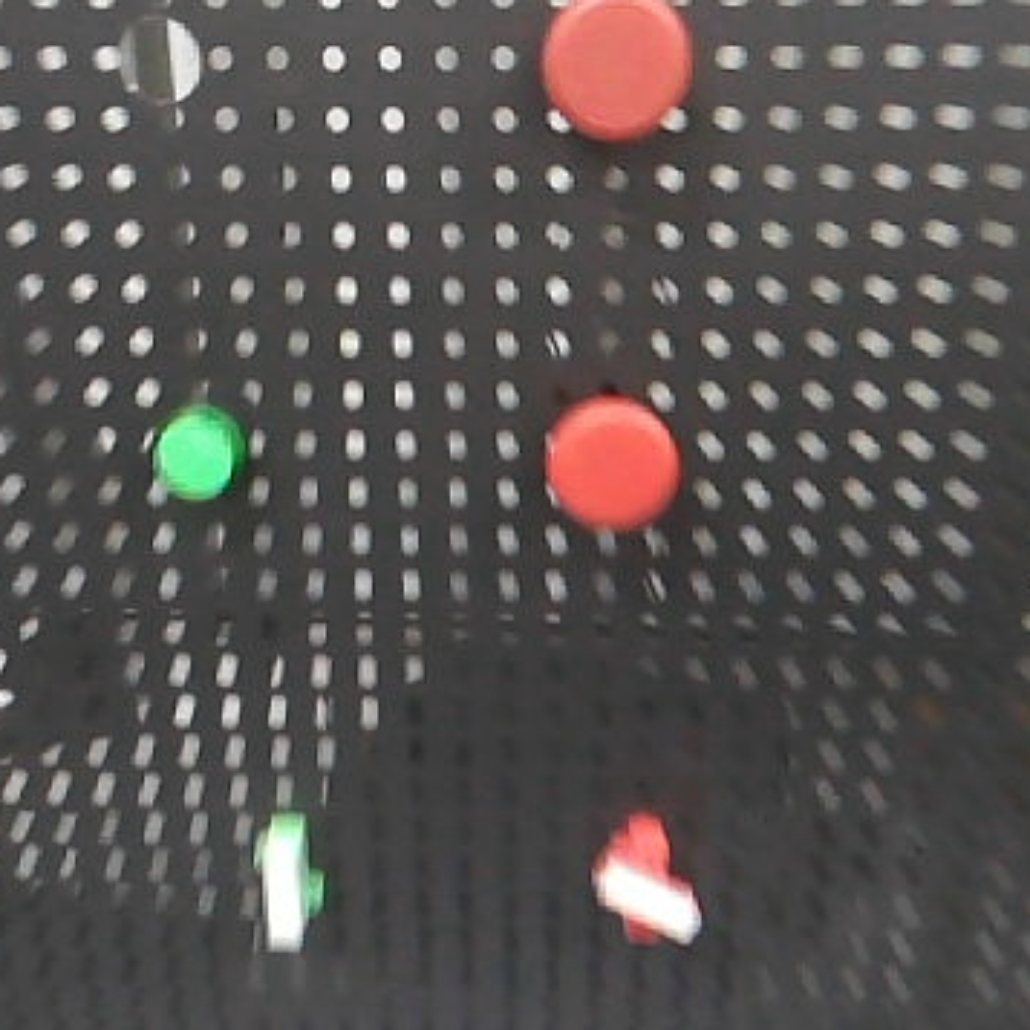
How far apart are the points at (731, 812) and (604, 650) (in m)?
0.077
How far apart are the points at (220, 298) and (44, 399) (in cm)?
6.6
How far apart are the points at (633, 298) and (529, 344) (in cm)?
3.4
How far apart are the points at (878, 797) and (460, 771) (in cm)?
14.7
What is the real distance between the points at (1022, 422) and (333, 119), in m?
0.226
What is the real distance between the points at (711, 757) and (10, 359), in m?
0.262
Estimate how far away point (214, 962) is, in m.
0.539
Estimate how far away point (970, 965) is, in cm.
52.9
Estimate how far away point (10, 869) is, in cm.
52.3
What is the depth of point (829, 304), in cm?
42.3
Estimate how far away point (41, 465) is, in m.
0.451
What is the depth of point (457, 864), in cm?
51.4
